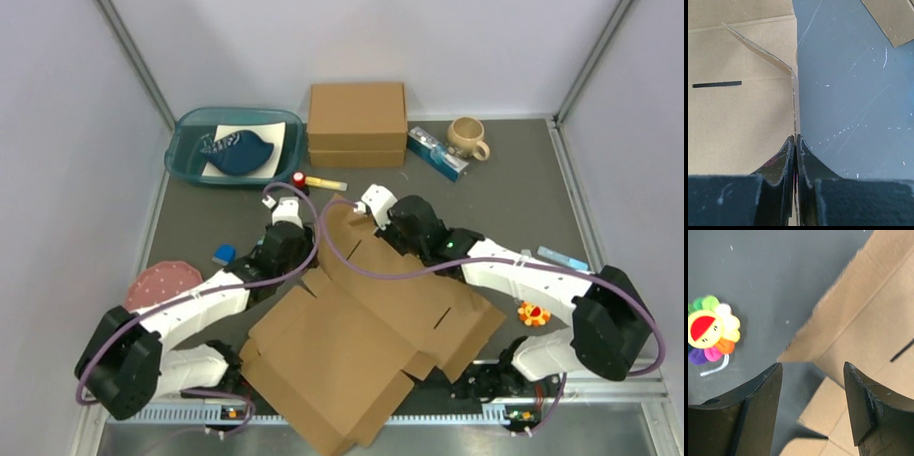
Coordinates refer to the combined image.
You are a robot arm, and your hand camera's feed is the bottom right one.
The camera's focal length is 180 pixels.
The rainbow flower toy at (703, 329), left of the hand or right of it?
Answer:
left
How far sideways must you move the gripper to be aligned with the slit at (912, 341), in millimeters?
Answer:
105 to the right
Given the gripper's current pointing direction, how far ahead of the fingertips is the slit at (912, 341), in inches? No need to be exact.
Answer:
2
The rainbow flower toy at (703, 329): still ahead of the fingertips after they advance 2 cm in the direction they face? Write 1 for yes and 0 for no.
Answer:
1
